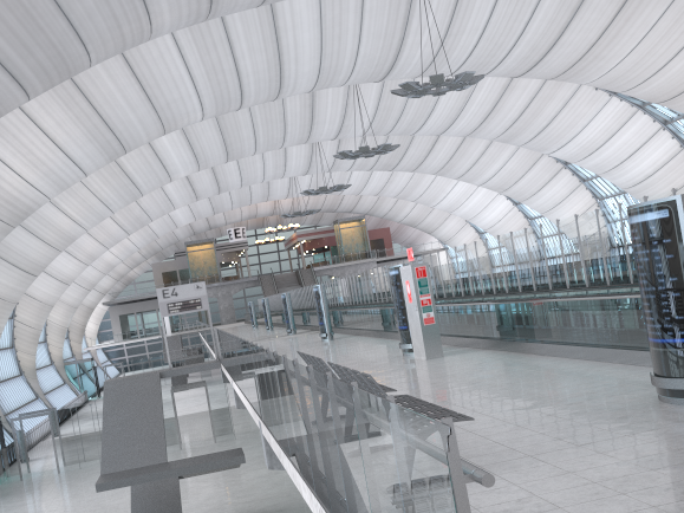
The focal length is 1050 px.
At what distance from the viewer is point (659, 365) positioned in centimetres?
954

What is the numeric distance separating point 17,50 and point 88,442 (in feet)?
90.9

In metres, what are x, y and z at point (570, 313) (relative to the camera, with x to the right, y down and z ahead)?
(3.37, 0.85, 15.27)

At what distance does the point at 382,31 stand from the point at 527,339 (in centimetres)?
3244

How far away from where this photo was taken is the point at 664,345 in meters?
9.39

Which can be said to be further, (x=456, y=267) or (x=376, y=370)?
(x=456, y=267)

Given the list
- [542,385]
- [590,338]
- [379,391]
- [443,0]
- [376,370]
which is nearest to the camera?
[379,391]

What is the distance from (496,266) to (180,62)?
25.6 m

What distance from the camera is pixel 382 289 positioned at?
126ft

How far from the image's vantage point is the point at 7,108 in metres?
32.9

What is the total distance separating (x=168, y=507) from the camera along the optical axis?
30.8 metres

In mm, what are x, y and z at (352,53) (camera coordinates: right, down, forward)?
(530, -9413, 49072)

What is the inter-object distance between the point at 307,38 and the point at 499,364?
3293cm

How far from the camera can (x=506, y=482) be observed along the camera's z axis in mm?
7307

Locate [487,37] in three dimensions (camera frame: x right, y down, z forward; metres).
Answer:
(6.92, -10.41, 49.61)

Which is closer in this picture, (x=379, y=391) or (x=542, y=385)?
(x=379, y=391)

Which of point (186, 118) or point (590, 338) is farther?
point (186, 118)

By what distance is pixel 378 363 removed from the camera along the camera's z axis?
820 inches

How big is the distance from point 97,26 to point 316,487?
25275mm

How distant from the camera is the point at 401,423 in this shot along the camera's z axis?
401 cm

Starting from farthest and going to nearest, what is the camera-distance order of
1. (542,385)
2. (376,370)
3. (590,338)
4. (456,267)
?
(456,267), (376,370), (590,338), (542,385)

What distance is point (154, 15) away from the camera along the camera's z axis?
32.1m

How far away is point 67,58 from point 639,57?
30.5 m
